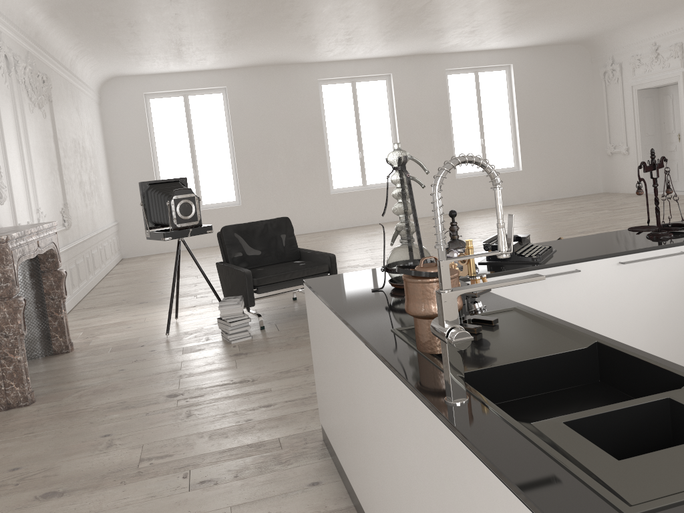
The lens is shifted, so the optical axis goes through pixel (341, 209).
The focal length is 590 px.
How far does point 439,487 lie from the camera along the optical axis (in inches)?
55.6

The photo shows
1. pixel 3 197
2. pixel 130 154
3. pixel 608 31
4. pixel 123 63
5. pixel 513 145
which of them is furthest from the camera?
pixel 513 145

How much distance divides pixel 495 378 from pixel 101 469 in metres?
2.48

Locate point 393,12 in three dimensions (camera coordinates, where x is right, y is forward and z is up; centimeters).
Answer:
(84, 956, 319)

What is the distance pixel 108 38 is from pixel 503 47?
30.0 ft

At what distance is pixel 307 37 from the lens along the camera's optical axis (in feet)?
35.1

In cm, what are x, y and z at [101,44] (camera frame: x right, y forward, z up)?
(-387, 951, 265)

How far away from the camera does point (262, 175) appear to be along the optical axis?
13.2 meters

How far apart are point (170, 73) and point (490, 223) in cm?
740

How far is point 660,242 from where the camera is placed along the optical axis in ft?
10.1

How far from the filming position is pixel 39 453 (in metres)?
3.44

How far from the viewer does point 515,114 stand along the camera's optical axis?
14.7m

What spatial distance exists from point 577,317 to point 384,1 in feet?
23.0

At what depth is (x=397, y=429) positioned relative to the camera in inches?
67.5

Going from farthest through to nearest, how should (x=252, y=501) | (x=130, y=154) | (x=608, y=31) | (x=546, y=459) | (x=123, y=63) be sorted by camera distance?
(x=608, y=31) > (x=130, y=154) > (x=123, y=63) > (x=252, y=501) > (x=546, y=459)

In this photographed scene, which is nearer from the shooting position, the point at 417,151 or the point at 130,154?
the point at 130,154

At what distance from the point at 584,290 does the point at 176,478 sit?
2238 mm

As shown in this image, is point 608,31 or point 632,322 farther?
point 608,31

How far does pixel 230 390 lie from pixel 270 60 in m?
9.49

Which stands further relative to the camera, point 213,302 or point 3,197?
point 213,302

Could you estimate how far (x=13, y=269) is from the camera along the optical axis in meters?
4.22

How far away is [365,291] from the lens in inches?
106

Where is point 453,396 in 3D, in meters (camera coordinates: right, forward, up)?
(0.26, 1.38, -0.44)
